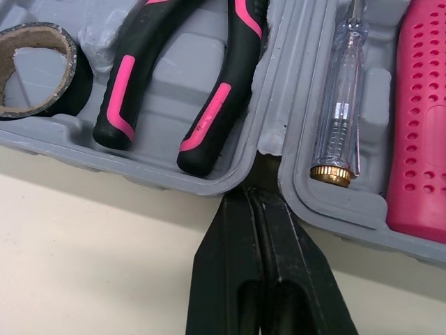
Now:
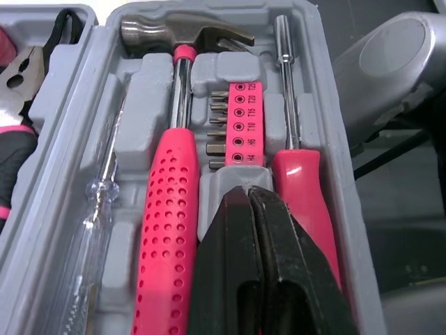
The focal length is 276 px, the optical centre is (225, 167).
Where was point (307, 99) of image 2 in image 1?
out of view
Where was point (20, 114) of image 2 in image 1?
out of view
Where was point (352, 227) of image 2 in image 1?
out of view
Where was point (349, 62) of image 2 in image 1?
out of view
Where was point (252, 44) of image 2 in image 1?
out of view
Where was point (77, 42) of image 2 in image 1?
out of view
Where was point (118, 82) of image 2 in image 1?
out of view
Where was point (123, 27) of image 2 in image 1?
out of view
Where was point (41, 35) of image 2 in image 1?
out of view
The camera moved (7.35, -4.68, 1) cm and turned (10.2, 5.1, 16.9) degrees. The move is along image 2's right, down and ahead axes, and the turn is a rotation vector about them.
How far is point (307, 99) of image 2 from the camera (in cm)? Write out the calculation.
Same point in image 1: out of view, so can't triangulate
Depth by eye ≈ 13.4 cm
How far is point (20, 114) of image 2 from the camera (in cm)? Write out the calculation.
Same point in image 1: out of view, so can't triangulate
Depth by eye ≈ 12.7 cm
